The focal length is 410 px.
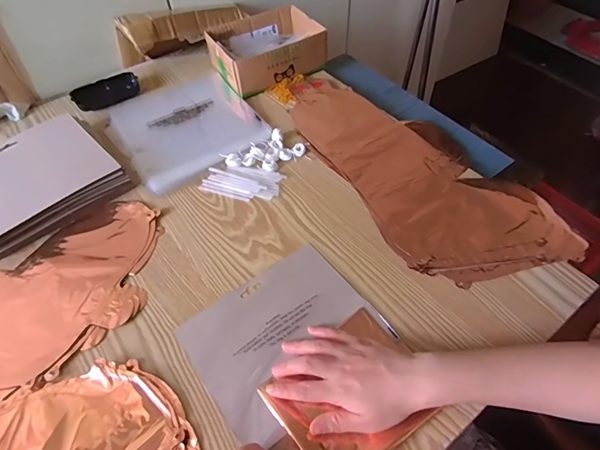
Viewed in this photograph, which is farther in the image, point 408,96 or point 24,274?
point 408,96

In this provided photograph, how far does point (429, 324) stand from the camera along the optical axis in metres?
0.457

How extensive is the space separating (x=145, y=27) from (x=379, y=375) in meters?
0.706

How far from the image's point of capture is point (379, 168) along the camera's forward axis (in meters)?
0.591

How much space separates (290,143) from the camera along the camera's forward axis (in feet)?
2.141

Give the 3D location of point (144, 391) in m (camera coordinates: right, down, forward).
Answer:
(-0.159, 0.170, 0.418)

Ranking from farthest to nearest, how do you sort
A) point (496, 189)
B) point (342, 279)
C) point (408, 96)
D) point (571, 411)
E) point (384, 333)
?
point (408, 96)
point (496, 189)
point (342, 279)
point (384, 333)
point (571, 411)

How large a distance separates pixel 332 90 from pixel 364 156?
17.6 centimetres

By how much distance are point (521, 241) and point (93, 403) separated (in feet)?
1.746

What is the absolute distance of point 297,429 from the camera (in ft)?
1.298

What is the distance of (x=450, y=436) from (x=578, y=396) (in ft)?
0.391

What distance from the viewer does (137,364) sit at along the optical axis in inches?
17.26

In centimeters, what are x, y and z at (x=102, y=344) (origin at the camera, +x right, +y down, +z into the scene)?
(-21.8, 13.3, 45.4)

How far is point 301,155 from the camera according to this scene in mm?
624

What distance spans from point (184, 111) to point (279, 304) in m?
0.396

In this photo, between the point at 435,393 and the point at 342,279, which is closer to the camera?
the point at 435,393

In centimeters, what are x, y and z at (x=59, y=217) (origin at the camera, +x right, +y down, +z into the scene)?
(-32.2, -1.0, 54.8)

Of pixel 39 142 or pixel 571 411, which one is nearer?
pixel 571 411

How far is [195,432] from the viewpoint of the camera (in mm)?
396

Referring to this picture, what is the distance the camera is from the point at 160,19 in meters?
0.750

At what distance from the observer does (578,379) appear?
356 millimetres

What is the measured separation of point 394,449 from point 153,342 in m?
0.274

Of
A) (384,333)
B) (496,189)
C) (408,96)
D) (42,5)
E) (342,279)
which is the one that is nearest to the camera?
(384,333)
